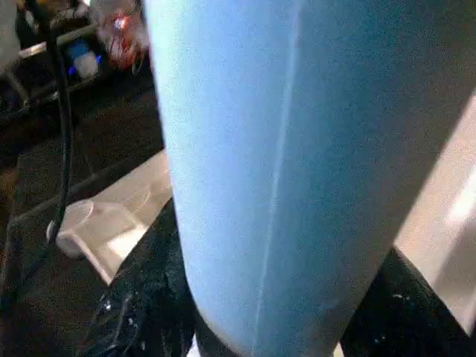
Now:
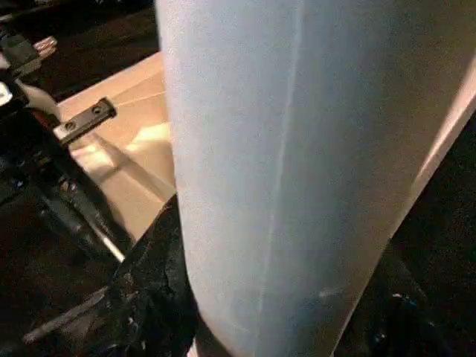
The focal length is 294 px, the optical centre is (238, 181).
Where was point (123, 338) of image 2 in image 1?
on the gripper
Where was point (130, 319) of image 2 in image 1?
on the gripper
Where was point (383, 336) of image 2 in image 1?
on the gripper
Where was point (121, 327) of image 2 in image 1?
on the gripper
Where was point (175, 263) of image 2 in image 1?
on the gripper
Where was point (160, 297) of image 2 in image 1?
on the gripper
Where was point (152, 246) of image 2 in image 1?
on the gripper
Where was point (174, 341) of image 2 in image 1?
on the gripper
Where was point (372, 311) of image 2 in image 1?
on the gripper
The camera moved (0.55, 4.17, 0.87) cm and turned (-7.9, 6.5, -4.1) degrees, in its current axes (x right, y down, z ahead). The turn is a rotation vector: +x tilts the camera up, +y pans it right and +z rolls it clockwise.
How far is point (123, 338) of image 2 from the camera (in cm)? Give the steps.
Same point in image 1: it moves with the camera, so can't triangulate
Depth by eye ≈ 5.8 cm
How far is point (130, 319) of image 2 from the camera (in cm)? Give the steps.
Same point in image 1: it moves with the camera, so can't triangulate
Depth by eye ≈ 6.0 cm
